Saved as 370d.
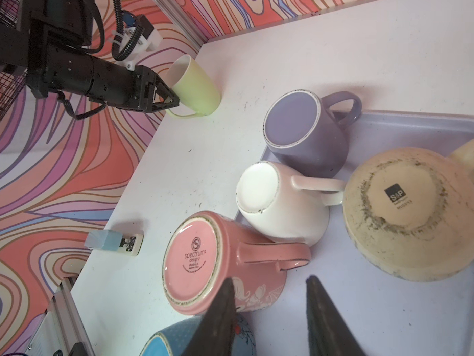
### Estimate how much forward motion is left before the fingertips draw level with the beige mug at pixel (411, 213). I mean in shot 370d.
roughly 6.2 centimetres

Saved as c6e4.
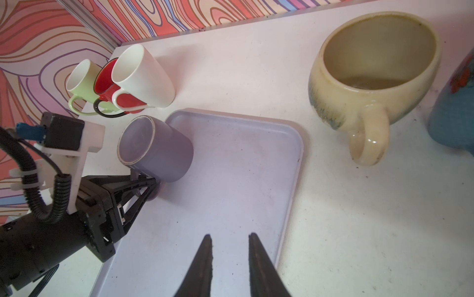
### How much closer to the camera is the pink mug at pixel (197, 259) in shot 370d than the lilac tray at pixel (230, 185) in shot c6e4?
3.7 centimetres

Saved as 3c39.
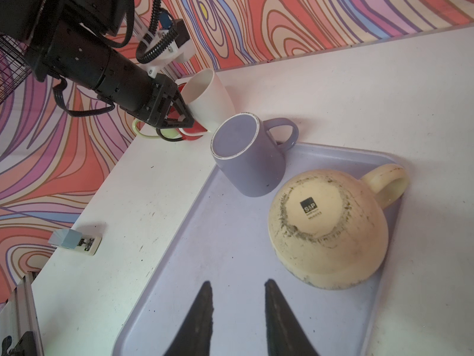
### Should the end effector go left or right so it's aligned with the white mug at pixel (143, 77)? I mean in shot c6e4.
left

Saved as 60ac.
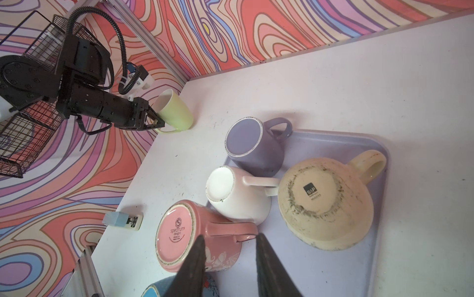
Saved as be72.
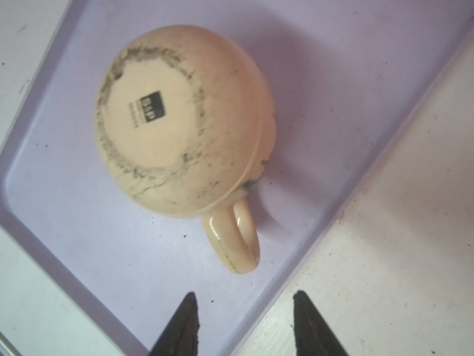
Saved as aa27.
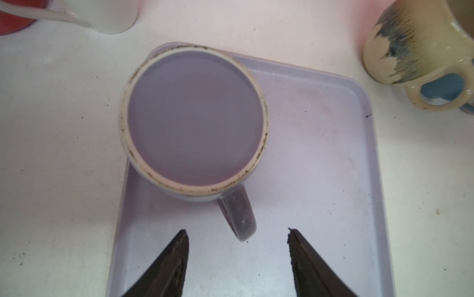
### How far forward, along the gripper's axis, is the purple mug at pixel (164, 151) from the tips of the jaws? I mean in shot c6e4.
roughly 15.7 centimetres

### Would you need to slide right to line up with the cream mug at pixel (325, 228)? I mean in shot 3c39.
yes

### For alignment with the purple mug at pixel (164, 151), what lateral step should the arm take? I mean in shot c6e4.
left: 9.0 centimetres

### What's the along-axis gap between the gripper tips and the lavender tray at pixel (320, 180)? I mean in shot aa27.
roughly 9.0 centimetres

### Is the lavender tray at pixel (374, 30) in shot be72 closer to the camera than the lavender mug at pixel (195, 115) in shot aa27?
no

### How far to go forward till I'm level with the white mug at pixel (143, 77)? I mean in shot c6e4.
roughly 25.8 centimetres

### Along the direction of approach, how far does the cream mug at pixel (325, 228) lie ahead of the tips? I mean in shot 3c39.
roughly 5.6 centimetres

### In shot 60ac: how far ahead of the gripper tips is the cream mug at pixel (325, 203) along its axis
roughly 6.4 centimetres

